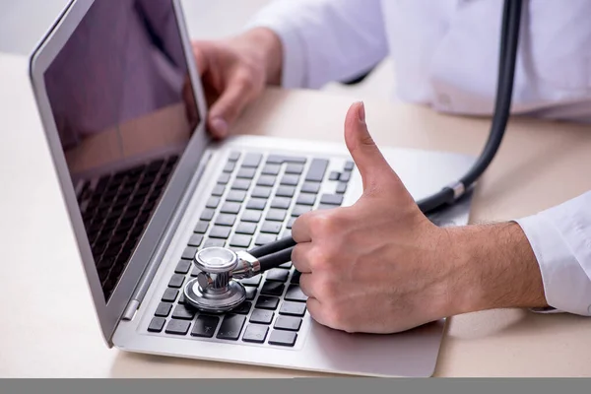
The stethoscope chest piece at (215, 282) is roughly 0.042 m across.
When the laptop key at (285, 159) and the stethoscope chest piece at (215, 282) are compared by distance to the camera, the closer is the stethoscope chest piece.
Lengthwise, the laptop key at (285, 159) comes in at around 0.029 m.
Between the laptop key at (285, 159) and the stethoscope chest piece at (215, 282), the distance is 0.189 m.
